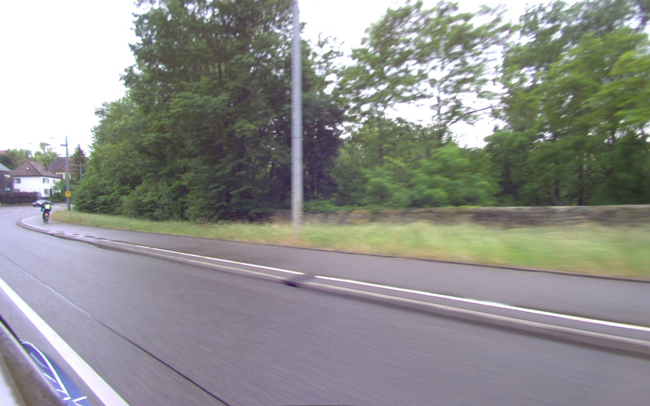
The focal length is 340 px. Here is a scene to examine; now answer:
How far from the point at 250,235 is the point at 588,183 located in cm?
3060

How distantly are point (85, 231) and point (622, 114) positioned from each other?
2962cm

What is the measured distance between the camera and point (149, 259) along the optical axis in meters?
10.1

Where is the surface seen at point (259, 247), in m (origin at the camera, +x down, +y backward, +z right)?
(1.45, -11.14, -2.00)

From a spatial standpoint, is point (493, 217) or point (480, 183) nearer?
point (493, 217)

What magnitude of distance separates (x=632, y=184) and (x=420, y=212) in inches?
432

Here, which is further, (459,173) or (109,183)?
(109,183)

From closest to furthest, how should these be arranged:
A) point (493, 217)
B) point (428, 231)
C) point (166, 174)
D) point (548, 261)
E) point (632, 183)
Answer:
point (548, 261), point (428, 231), point (493, 217), point (632, 183), point (166, 174)

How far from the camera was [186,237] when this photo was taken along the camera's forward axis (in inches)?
585

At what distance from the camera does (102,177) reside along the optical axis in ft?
145

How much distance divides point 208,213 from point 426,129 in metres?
12.5

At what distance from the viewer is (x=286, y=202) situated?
19325 millimetres

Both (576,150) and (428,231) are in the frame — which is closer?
(428,231)

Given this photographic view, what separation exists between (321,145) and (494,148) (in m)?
13.6

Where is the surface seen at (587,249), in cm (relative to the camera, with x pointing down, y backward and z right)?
(87, -639, 507)

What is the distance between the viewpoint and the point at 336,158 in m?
21.2

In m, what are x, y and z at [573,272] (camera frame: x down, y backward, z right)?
(1.21, -5.91, 4.44)

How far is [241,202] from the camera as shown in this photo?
61.2 ft

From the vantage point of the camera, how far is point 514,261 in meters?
6.69

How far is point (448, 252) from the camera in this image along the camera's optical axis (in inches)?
308

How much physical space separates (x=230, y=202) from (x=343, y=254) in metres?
10.4

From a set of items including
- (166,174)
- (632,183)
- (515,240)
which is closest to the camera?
(515,240)

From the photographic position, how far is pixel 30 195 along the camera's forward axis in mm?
78616
